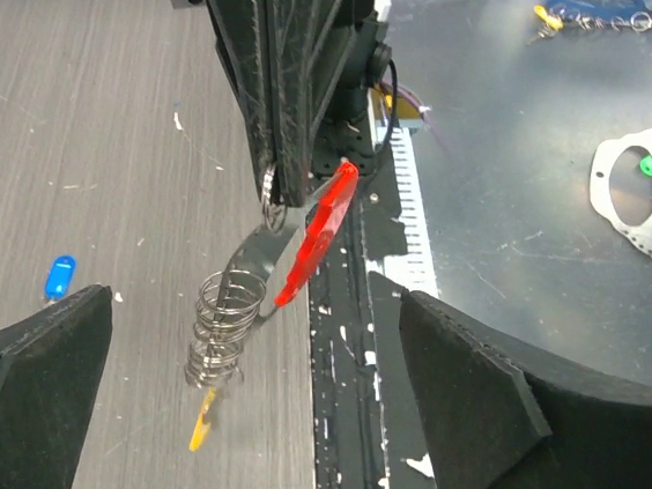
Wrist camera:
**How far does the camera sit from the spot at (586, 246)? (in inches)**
The depth is 22.0 inches.

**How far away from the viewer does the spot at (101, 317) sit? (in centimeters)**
13.3 centimeters.

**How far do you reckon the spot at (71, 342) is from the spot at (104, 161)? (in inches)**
I'd say 19.8 inches.

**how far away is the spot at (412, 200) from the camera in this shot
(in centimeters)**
It's about 56.6 centimeters away.

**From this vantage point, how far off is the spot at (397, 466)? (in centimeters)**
43.7 centimeters from the camera.

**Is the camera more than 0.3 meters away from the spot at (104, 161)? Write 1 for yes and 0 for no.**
1

